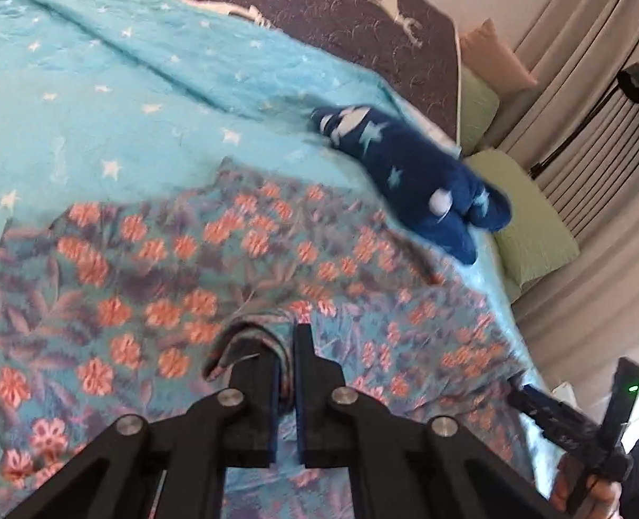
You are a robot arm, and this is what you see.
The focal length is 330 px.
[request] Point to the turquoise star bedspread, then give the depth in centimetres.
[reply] (37, 94), 21.1cm
